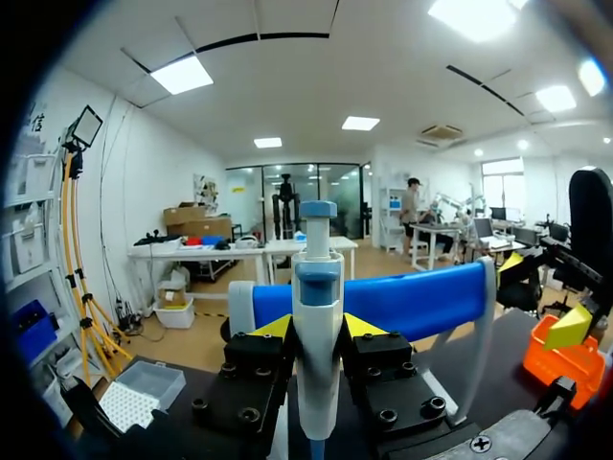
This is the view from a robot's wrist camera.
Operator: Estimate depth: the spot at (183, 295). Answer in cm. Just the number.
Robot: 164.9
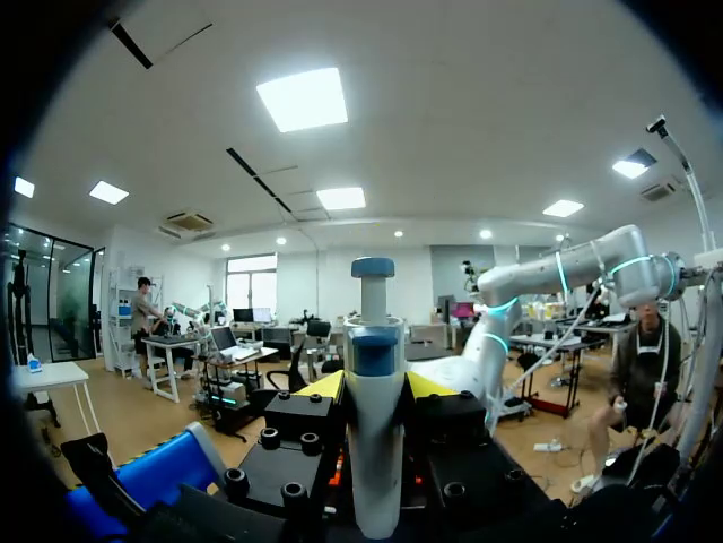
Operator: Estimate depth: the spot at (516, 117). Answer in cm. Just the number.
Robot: 142.7
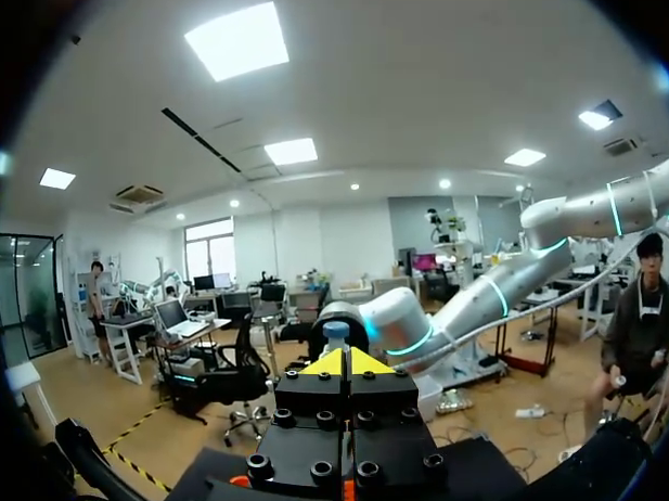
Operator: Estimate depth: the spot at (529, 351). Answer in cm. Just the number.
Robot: 170.1
